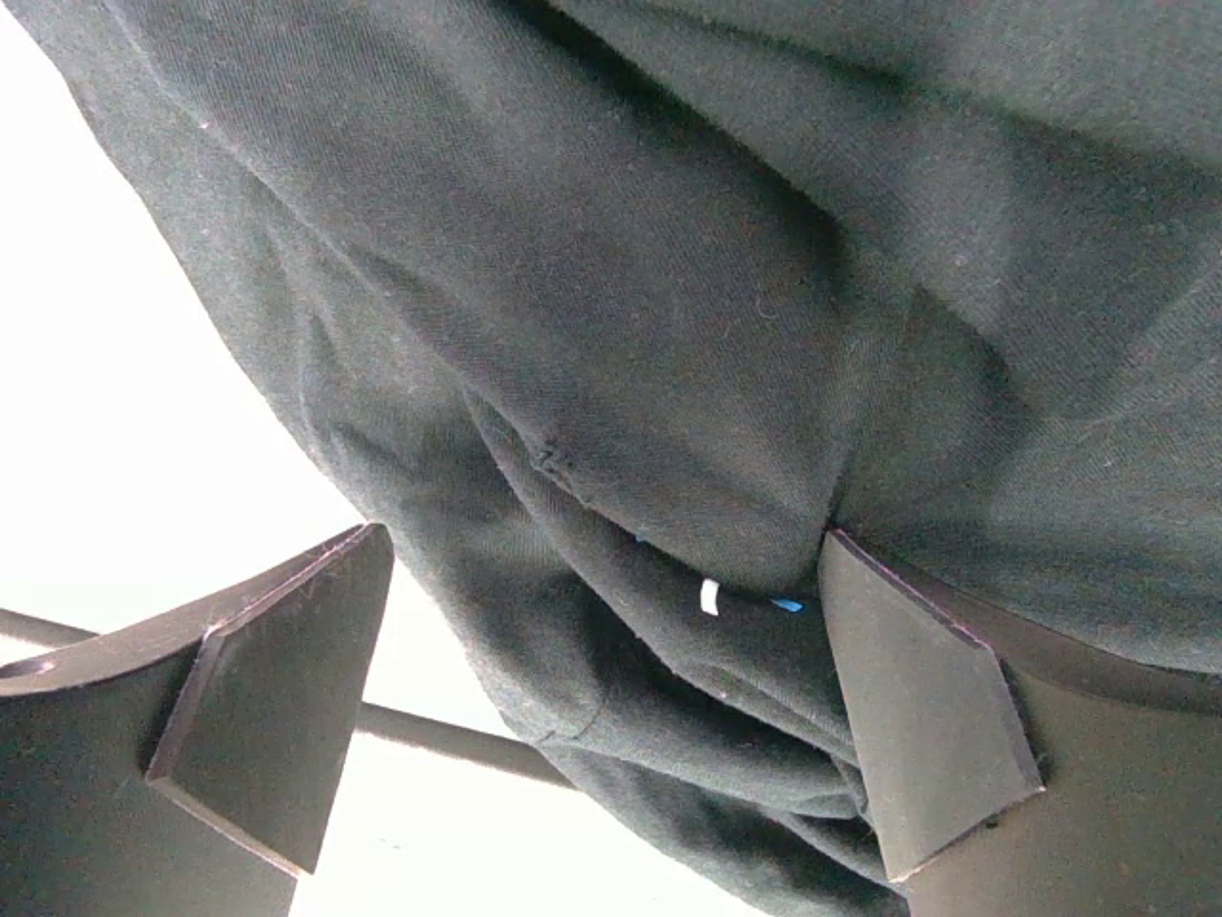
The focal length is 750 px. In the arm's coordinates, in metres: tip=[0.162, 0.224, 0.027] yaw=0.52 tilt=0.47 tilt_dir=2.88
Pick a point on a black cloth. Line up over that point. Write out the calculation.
Black cloth: at (625, 297)
Going straight down, the gripper lands at: (599, 547)
Offset right in the image: about 0.002 m
Offset up in the image: about 0.050 m
Image right, in the arm's axes = (cos(yaw), sin(yaw)) = (cos(0.52), sin(0.52)) = (0.868, 0.497)
Image up, in the arm's axes = (-sin(yaw), cos(yaw)) = (-0.497, 0.868)
Move = offset right * image right + offset up * image up = 0.002 * (0.868, 0.497) + 0.050 * (-0.497, 0.868) = (-0.023, 0.044) m
New position = tip + move = (0.162, 0.224) + (-0.023, 0.044) = (0.139, 0.268) m
Length of the move = sqrt((-0.023)^2 + 0.044^2) = 0.050 m
Lined up before the move (within 0.02 m)? 0.050 >= 0.02, so no
